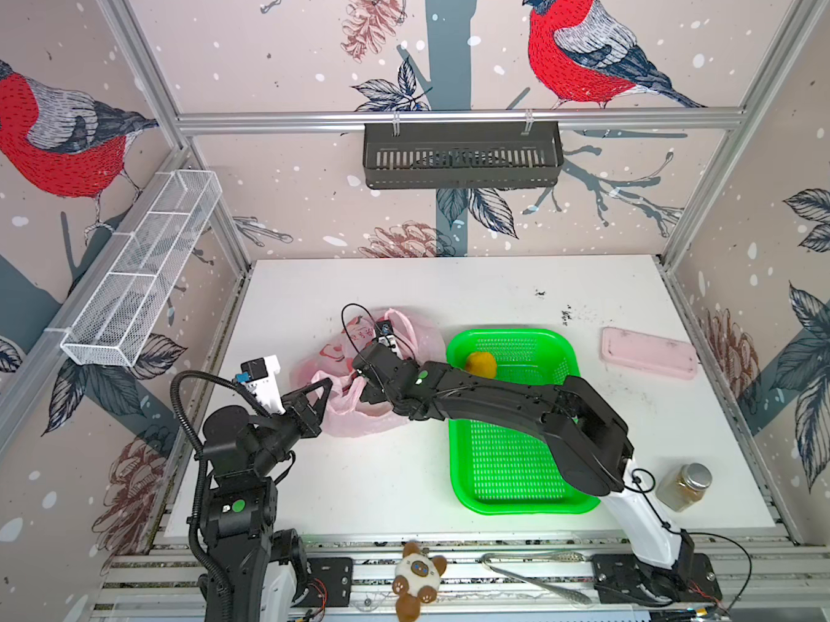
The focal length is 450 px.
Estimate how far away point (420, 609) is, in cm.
72.2
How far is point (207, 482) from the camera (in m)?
0.578
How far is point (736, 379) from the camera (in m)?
1.009
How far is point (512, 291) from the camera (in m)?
1.193
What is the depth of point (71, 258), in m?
0.713
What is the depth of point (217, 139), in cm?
101.5
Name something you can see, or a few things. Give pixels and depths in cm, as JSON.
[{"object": "metal tongs", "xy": [486, 559], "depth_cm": 77.1}, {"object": "black hanging wire basket", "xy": [397, 155], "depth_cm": 97.4}, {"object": "small glass jar", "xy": [689, 487], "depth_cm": 75.3}, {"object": "white wire mesh shelf", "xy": [120, 312], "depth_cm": 73.4}, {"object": "brown white plush toy", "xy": [418, 576], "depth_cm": 72.5}]
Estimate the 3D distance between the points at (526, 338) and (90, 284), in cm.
80.2
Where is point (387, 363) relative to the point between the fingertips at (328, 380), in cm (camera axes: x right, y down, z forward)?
10.6, -3.7, -5.6
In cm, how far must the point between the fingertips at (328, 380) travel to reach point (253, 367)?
13.6
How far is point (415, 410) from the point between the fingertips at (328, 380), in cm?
18.1
